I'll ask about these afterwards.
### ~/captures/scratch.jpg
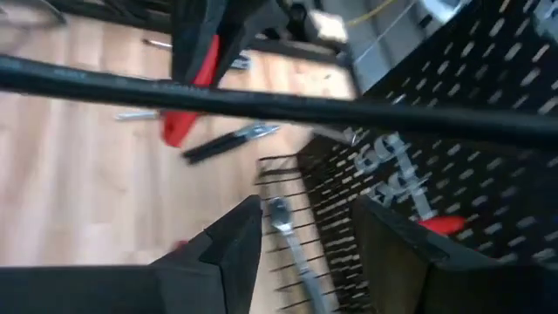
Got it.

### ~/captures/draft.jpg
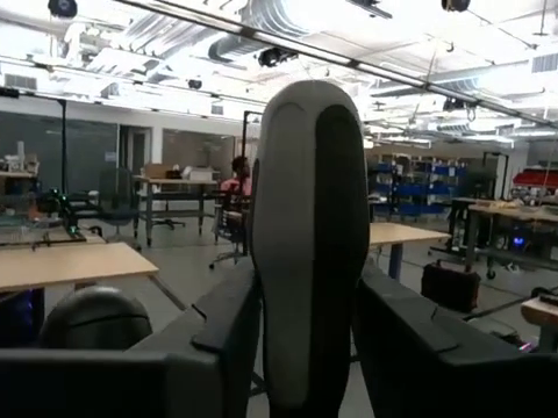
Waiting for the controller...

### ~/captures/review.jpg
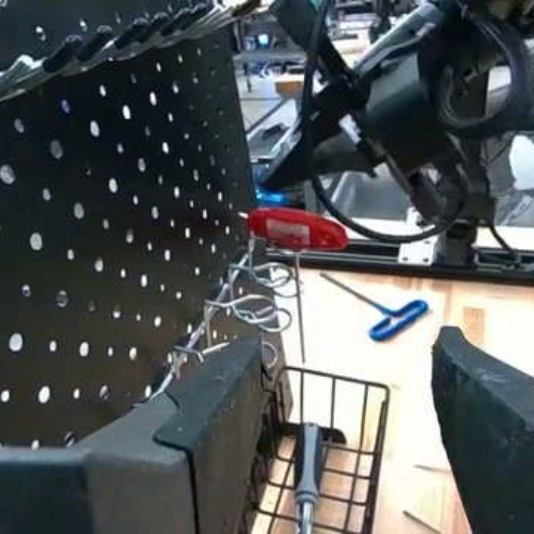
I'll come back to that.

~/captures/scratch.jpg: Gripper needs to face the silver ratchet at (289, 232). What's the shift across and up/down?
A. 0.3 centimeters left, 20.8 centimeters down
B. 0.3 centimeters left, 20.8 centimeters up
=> A
